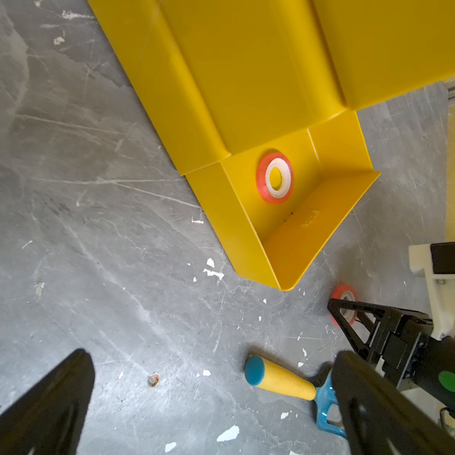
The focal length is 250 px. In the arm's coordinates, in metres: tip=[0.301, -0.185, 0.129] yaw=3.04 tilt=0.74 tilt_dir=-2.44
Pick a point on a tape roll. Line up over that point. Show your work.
Tape roll: pixel (274, 160)
Where the gripper would land: (124, 294)
Error right in the image ≈ 0.156 m
Error up in the image ≈ 0.118 m
Image right, in the arm's axes = (cos(yaw), sin(yaw)) = (cos(3.04), sin(3.04)) = (-0.995, 0.101)
Image up, in the arm's axes = (-sin(yaw), cos(yaw)) = (-0.101, -0.995)
Move = error right * image right + error up * image up = 0.156 * (-0.995, 0.101) + 0.118 * (-0.101, -0.995) = (-0.167, -0.102) m
Target = tip + move = (0.301, -0.185) + (-0.167, -0.102) = (0.134, -0.287) m
Length of the move = sqrt((-0.167)^2 + (-0.102)^2) = 0.196 m
Lined up already (within 0.02 m)? 0.196 >= 0.02, so no
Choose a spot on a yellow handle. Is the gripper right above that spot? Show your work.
Yellow handle: pixel (266, 375)
Where the gripper would land: (124, 294)
Error right in the image ≈ 0.129 m
Error up in the image ≈ -0.084 m
Image right, in the arm's axes = (cos(yaw), sin(yaw)) = (cos(3.04), sin(3.04)) = (-0.995, 0.101)
Image up, in the arm's axes = (-sin(yaw), cos(yaw)) = (-0.101, -0.995)
Move = error right * image right + error up * image up = 0.129 * (-0.995, 0.101) + (-0.084) * (-0.101, -0.995) = (-0.120, 0.097) m
Target = tip + move = (0.301, -0.185) + (-0.120, 0.097) = (0.181, -0.088) m
Length of the move = sqrt((-0.120)^2 + 0.097^2) = 0.154 m
Lined up (within 0.02 m)? 0.154 >= 0.02, so no
